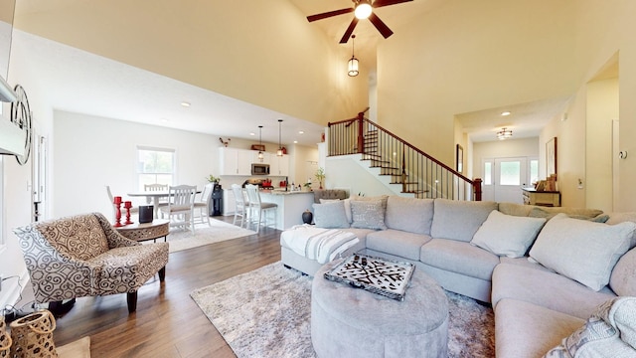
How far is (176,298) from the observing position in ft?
7.16

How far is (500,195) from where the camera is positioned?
8.30 metres

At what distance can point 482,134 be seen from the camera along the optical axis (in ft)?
23.6

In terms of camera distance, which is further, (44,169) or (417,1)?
(417,1)

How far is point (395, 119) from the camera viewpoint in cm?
611

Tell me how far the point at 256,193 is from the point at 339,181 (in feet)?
7.13

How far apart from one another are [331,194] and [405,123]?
2.73 metres

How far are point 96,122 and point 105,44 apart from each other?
10.8 ft

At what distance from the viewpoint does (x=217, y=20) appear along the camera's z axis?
3598mm

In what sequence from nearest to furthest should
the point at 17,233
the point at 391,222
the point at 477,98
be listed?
the point at 17,233 < the point at 391,222 < the point at 477,98

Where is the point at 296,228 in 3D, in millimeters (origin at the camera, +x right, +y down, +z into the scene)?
(-286, 660, 2994)

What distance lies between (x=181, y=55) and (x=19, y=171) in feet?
7.46

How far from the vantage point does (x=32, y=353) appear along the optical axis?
1.16m

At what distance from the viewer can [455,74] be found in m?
5.05

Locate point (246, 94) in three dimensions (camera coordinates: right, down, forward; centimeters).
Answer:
(-129, -152, 405)

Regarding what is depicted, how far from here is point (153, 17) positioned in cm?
296

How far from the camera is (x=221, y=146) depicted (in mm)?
7051

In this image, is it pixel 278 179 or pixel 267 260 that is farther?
pixel 278 179

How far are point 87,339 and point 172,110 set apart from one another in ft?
13.2

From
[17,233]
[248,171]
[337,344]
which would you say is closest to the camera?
[337,344]

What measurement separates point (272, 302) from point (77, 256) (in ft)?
5.58

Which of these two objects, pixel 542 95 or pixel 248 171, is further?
pixel 248 171

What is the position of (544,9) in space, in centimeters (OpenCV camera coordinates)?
(413, -309, 407)
